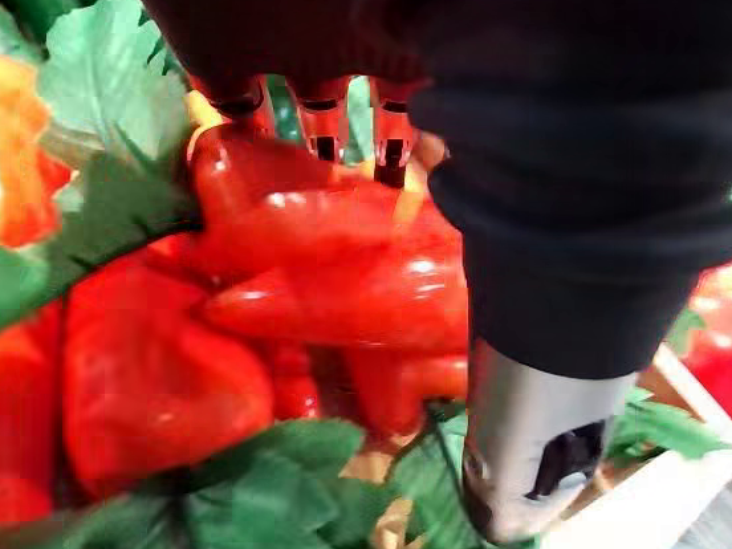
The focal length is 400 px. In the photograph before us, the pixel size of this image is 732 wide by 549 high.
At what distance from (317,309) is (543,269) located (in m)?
0.06

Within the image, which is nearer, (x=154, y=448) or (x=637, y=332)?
(x=637, y=332)

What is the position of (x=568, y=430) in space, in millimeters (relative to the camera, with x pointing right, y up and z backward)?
(36, -28, -69)

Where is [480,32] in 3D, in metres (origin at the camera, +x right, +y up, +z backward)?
(0.013, 0.028, -0.049)

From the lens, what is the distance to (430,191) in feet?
0.21

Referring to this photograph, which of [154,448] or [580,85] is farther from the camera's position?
[154,448]

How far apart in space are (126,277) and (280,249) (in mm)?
43

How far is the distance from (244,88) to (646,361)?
10.6 centimetres

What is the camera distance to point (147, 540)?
0.262ft

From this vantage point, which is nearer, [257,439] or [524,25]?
[524,25]

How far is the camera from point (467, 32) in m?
0.05

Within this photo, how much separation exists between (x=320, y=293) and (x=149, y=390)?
48mm

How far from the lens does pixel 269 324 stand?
10.3cm

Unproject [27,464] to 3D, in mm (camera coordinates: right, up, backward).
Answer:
(-79, -44, -91)

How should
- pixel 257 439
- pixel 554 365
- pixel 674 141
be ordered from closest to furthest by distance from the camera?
pixel 674 141, pixel 554 365, pixel 257 439

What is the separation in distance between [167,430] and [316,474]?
0.121 feet

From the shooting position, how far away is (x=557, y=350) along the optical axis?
2.48 inches

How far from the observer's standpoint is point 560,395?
0.07m

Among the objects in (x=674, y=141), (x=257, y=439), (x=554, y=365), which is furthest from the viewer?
(x=257, y=439)

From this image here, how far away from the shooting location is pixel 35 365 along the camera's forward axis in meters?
0.10

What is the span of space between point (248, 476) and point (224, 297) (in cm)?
4.4

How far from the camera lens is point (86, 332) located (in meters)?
0.10

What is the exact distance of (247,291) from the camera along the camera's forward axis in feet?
0.34
